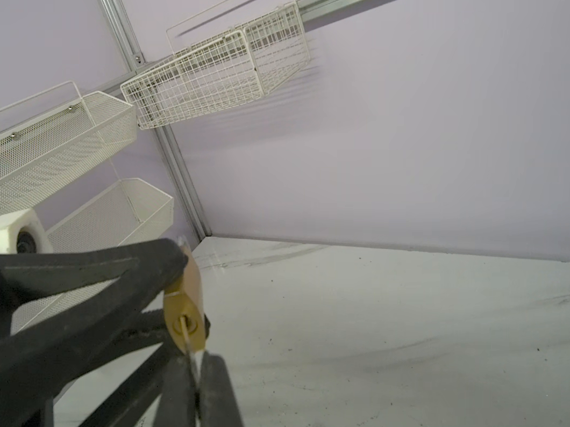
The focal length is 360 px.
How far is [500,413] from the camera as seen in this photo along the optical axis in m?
0.433

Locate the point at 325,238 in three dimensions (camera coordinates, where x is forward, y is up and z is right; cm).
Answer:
(75.6, -4.2, 6.8)

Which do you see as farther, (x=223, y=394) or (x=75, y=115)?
(x=75, y=115)

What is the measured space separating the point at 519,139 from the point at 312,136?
0.268 m

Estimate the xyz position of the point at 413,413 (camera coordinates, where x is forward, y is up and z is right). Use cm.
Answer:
(44.6, -19.1, 12.3)

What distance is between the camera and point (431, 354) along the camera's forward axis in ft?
1.638

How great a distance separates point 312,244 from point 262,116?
24.9cm

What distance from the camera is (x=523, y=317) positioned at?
51.6 centimetres

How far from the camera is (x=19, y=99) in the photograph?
0.512 meters

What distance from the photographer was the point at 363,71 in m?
0.559

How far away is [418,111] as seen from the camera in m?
0.560

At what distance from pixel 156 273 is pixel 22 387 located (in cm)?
4.5

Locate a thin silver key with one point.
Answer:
(189, 350)

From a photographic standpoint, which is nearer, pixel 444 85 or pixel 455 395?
pixel 455 395

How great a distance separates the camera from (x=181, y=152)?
819 mm

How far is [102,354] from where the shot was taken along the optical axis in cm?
11.8

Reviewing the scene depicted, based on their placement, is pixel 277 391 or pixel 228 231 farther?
pixel 228 231

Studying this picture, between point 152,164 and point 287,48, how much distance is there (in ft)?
1.300
